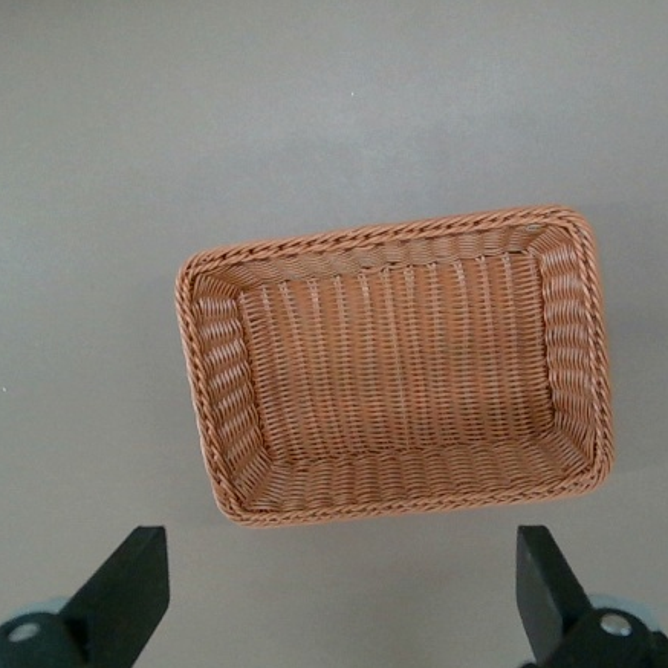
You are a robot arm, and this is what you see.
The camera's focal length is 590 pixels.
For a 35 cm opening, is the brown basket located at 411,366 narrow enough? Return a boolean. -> true
